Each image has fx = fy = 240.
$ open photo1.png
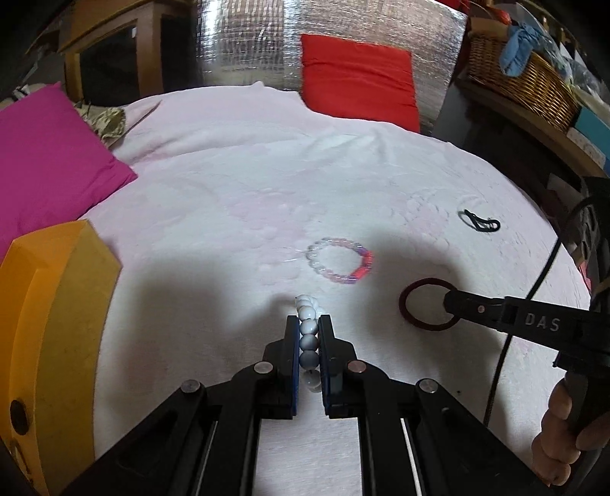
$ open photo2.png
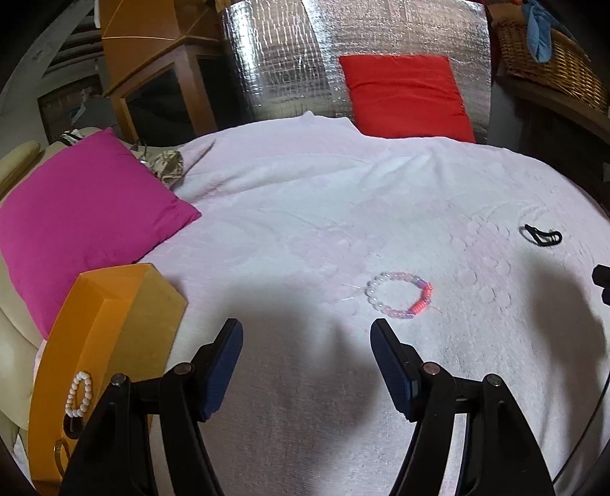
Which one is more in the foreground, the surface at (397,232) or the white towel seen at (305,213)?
The surface at (397,232).

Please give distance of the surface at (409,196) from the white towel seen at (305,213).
5.7 in.

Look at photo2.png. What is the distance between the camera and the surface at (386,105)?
21.7 in.

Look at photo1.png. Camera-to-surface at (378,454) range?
1.5 in.

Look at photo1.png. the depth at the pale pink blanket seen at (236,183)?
10.6 in.

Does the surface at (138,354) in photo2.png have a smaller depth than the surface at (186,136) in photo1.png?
Yes.

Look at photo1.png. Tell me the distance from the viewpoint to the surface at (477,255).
8.8 in.

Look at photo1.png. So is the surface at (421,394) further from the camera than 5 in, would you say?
No.

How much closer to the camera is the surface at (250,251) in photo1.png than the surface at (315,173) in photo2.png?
8.0 in.

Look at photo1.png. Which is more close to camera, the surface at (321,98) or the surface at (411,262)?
The surface at (411,262).

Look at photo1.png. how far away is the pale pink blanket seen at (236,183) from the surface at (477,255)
12.1 in.

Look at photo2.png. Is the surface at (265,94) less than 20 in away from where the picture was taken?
No.

